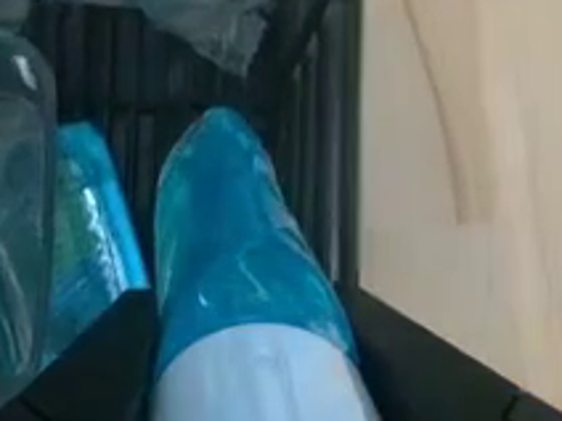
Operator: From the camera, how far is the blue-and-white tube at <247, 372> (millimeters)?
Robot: ~73 mm
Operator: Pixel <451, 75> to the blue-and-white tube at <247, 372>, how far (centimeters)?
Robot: ~16.0 cm
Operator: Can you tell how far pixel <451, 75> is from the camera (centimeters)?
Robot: ~21.9 cm
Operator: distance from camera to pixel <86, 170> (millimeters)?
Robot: ~177 mm
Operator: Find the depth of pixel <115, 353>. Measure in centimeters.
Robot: ~8.3 cm
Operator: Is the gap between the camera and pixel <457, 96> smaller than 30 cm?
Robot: yep
